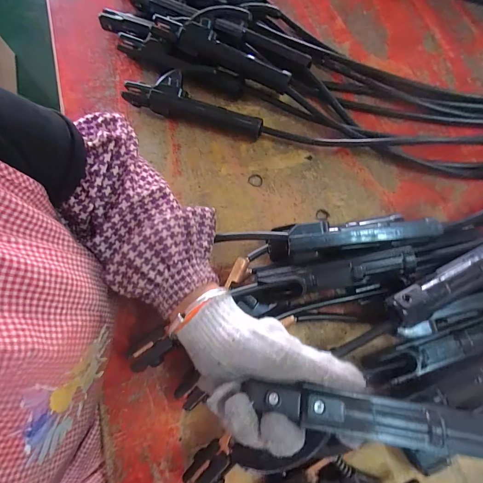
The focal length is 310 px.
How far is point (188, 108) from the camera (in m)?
0.398
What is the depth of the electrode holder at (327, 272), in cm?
31.1
